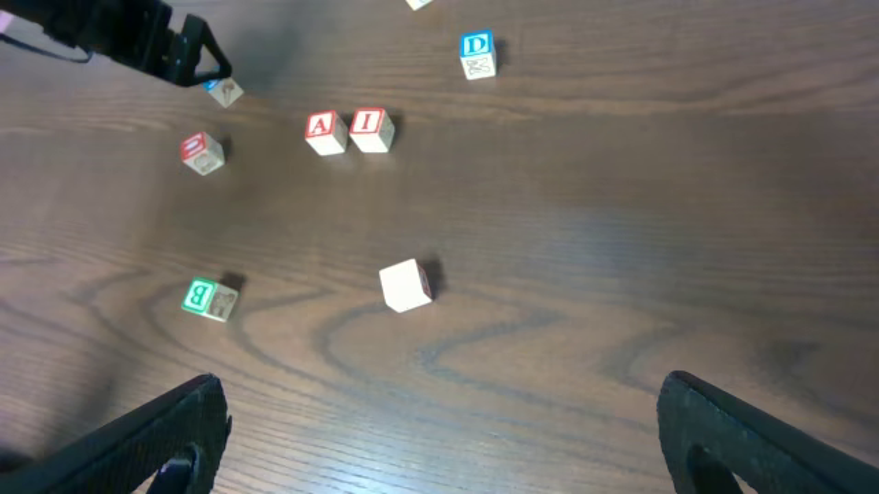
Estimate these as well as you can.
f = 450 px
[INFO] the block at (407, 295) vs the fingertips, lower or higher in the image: higher
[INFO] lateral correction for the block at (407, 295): left
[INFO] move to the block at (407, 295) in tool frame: left 0.9 inches; down 4.3 inches; forward 8.9 inches
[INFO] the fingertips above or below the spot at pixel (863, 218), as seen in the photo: below
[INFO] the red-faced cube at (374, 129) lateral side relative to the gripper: left
